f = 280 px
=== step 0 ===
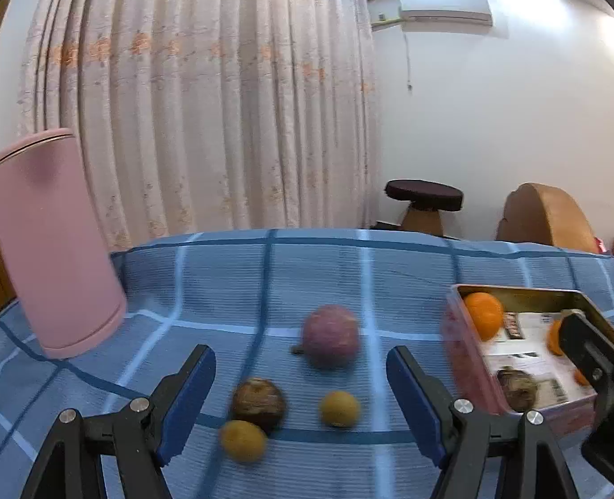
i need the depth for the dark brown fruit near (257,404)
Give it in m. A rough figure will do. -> 0.15
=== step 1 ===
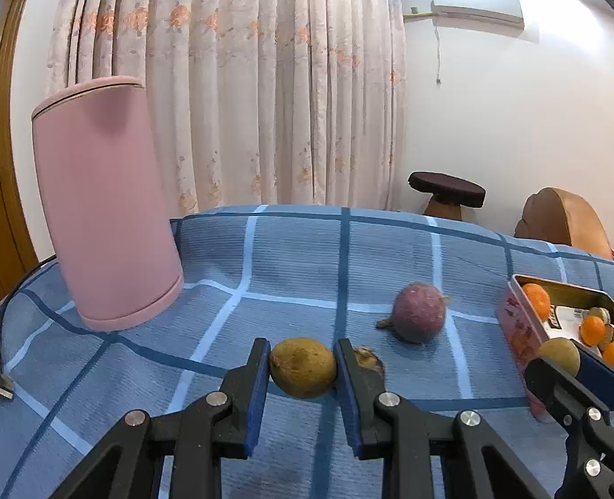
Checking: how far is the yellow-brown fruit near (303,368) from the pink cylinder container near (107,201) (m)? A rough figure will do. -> 0.20
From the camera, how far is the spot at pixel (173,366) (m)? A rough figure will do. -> 0.18
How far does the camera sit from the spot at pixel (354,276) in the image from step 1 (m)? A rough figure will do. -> 0.28
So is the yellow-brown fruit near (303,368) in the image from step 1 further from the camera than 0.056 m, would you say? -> Yes
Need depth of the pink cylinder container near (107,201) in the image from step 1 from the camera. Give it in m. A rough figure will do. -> 0.18
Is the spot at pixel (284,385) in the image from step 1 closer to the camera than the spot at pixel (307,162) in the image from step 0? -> Yes
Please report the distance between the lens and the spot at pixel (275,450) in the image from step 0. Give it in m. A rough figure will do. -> 0.14
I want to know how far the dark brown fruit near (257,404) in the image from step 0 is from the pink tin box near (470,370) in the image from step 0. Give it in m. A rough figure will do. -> 0.15
